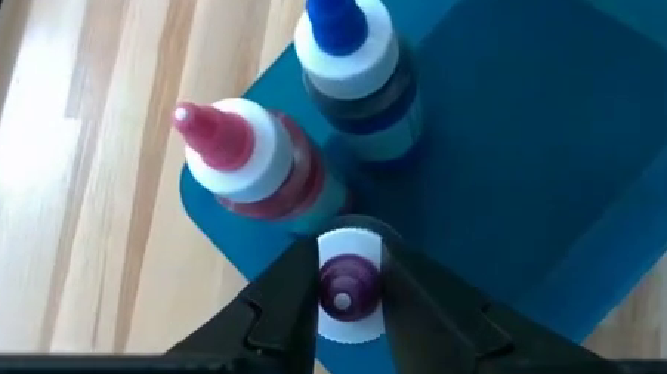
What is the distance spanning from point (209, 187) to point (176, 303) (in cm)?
12.0

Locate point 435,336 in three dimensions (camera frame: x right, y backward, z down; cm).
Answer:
(1.5, -7.4, 2.3)

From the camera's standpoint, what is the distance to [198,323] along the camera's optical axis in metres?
0.22

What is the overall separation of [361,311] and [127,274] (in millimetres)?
173

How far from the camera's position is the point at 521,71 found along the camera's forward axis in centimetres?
20.6

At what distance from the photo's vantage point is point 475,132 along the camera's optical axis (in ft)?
0.68

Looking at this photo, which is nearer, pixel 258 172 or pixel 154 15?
pixel 258 172

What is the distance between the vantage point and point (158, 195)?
237 millimetres

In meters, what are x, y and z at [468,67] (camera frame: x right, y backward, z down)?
(0.059, -0.212, -0.053)

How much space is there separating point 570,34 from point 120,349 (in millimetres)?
247

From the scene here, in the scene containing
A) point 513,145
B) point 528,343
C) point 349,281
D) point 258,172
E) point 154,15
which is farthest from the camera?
point 154,15

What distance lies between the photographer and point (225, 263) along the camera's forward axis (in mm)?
222

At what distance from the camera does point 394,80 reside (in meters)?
0.14

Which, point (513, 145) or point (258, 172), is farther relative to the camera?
point (513, 145)

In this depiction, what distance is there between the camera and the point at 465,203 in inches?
7.90

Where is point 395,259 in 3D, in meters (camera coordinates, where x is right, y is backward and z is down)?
(0.012, -0.092, 0.014)

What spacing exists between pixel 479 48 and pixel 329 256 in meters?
0.15

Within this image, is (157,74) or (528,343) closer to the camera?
(528,343)

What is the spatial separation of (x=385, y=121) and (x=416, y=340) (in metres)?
0.08

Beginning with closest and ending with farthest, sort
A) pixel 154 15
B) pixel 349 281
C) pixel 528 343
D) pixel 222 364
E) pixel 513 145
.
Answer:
1. pixel 222 364
2. pixel 528 343
3. pixel 349 281
4. pixel 513 145
5. pixel 154 15

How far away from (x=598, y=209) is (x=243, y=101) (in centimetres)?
14.4

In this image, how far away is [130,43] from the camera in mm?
259

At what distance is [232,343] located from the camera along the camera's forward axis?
0.199ft
